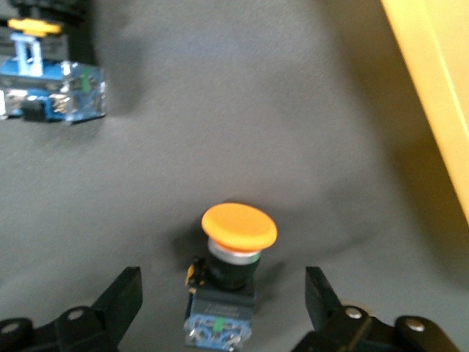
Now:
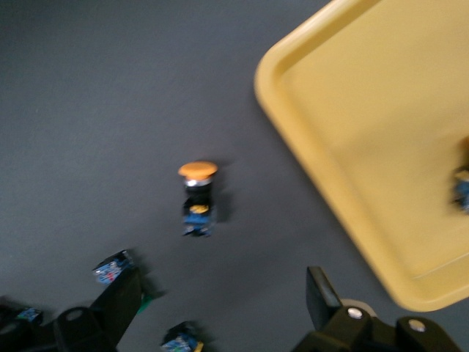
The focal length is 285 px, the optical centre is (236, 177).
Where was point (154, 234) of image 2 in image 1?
out of view
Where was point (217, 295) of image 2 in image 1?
hidden
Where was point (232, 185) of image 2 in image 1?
[153, 17]
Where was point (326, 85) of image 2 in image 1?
out of view
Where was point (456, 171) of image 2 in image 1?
out of view
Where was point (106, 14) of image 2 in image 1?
out of view
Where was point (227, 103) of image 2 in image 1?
out of view
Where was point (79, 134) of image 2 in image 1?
out of view
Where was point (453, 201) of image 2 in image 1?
out of view
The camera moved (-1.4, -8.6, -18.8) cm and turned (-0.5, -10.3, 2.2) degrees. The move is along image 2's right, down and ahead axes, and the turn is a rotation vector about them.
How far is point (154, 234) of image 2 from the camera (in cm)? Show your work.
In image 1: out of view, so can't triangulate
Depth by eye ~ 35.7 cm
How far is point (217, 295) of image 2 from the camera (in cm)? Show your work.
In image 1: hidden, so can't triangulate
Depth by eye ~ 37.4 cm
